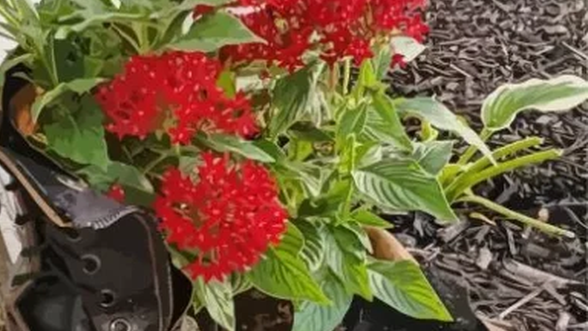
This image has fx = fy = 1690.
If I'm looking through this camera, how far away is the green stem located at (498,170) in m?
1.024 metres.
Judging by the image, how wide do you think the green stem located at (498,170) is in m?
0.007 metres
